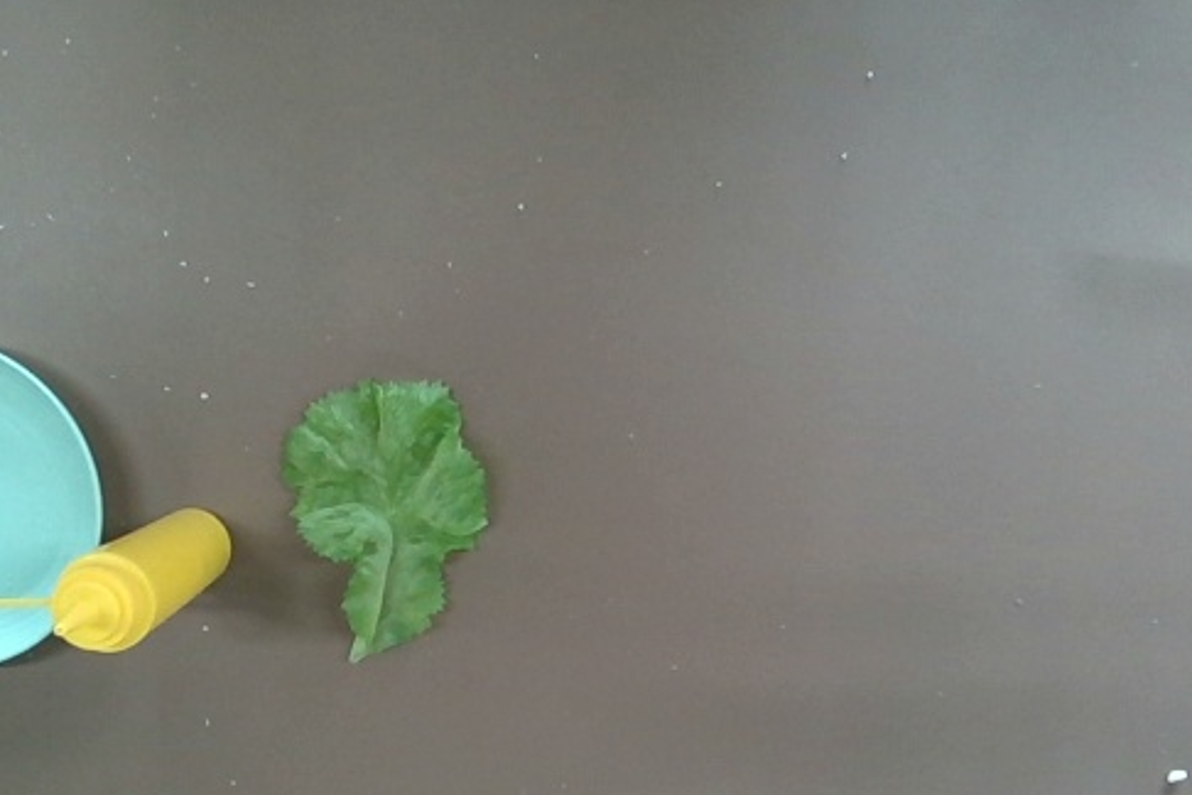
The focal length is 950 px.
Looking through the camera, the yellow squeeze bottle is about four hundred twenty-seven millimetres away.
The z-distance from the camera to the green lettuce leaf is five hundred fifty-seven millimetres.
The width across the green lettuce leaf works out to one hundred ten millimetres.
